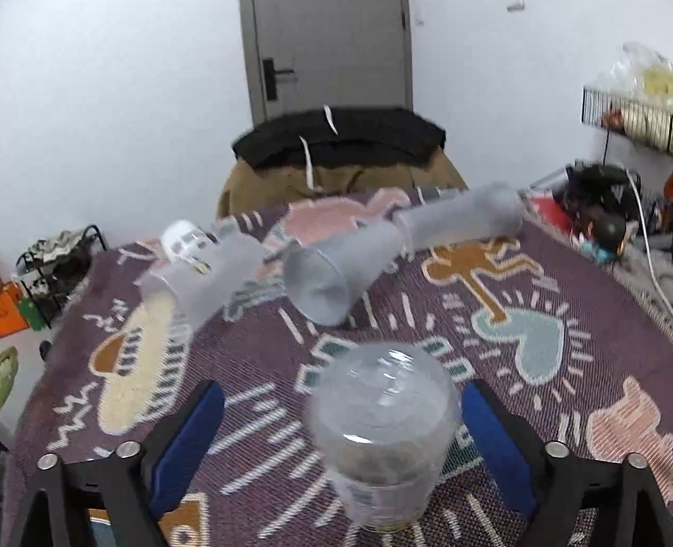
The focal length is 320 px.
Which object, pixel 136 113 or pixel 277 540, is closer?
pixel 277 540

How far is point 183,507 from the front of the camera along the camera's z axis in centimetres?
17.1

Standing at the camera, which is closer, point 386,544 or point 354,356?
point 354,356

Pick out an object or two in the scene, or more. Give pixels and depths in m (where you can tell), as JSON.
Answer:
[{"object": "purple patterned cloth", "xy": [573, 294], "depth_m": 0.332}, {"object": "white cable", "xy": [647, 253]}, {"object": "clear plastic cup", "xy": [383, 441]}]

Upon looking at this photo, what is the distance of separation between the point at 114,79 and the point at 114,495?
1827mm

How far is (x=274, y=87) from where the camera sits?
141.2 centimetres

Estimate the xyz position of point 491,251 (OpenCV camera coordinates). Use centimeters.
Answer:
(22.2, -3.3, 42.5)

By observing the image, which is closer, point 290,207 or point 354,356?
point 354,356

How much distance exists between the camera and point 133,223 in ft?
5.090

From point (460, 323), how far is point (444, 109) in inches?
54.80

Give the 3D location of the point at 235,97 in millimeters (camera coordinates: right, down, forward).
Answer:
(-502, -884, 1391)

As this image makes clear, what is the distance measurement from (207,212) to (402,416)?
5.817ft

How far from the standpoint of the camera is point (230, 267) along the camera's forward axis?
35.5 cm

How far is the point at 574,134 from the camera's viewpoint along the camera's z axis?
702mm

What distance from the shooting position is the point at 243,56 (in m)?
1.281

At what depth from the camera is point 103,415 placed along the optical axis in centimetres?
23.6

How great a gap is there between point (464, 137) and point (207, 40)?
130.8 cm

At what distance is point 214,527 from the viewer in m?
0.160
